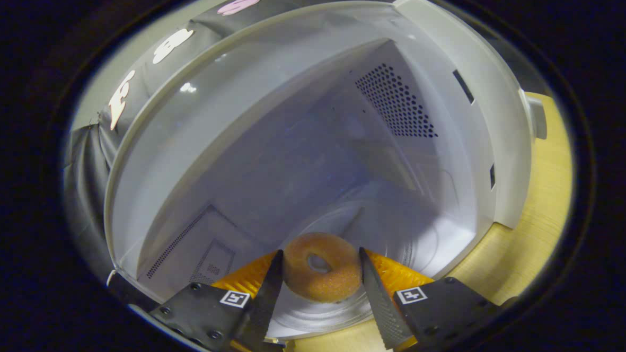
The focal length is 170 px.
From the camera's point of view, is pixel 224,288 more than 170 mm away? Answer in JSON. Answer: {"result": false}
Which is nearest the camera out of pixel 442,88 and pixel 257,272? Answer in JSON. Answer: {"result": "pixel 442,88"}
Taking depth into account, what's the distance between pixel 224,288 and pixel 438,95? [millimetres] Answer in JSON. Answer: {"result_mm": 176}
